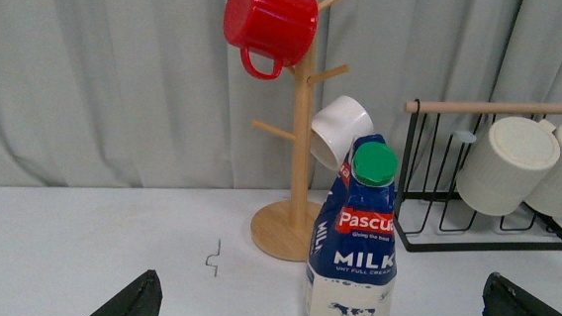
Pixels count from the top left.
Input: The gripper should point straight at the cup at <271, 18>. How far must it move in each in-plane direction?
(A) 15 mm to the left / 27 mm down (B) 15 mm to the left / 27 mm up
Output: (B)
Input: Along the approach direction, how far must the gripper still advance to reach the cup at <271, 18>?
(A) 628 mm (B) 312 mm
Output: (B)
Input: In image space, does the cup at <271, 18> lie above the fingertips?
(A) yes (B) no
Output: (A)
